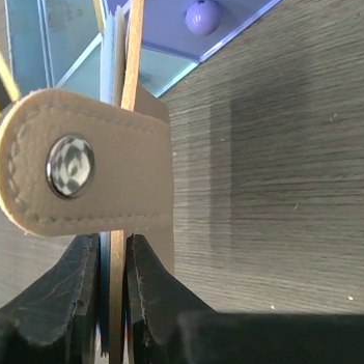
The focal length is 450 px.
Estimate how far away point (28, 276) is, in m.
0.522
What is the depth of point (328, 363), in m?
0.032
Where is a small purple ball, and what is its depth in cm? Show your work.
Pixel: (203, 16)
Edges: (185, 17), (222, 17)
Size in the image = 222 − 185 = 37 px
Real size ≈ 2.0 cm
Distance = focal length × real size ÷ size in the image = 450 × 2.0 ÷ 37 = 24.3 cm
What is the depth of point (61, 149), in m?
0.078
